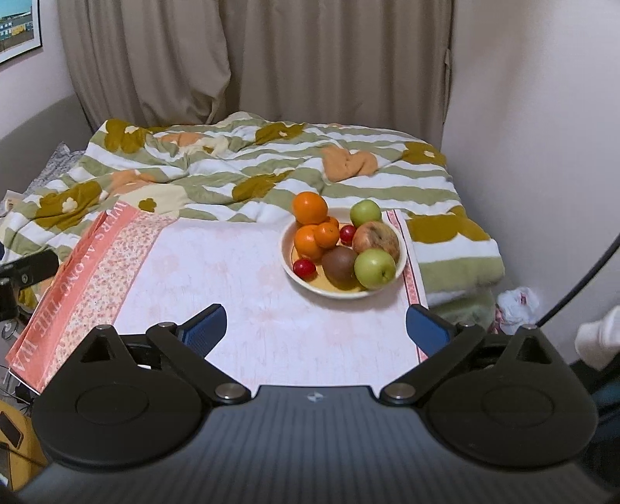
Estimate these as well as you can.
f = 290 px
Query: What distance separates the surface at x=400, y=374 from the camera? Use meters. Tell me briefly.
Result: The surface at x=400, y=374 lies at roughly 0.323 m from the camera.
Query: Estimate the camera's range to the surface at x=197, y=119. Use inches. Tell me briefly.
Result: The estimated depth of the surface at x=197, y=119 from the camera is 55.7 in.
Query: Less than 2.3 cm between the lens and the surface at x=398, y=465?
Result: no
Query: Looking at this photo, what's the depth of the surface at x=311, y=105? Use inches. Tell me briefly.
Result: The estimated depth of the surface at x=311, y=105 from the camera is 57.1 in.
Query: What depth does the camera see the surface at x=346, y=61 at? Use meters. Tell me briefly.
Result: Measured from the camera, the surface at x=346, y=61 is 1.252 m away.
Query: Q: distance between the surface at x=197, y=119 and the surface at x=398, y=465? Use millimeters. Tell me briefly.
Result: The Euclidean distance from the surface at x=197, y=119 to the surface at x=398, y=465 measures 1679 mm.
